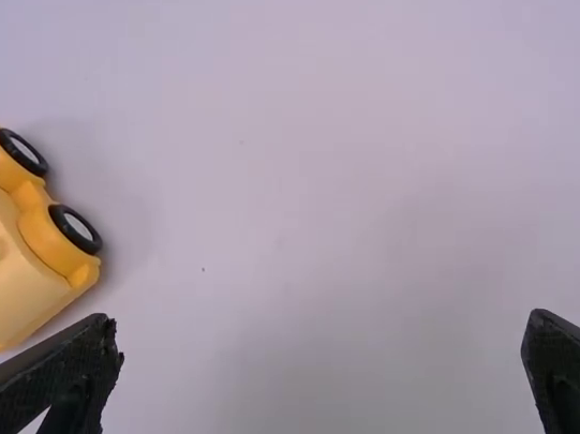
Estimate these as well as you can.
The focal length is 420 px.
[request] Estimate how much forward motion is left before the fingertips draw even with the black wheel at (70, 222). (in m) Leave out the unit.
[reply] 0.081
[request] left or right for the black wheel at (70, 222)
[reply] left
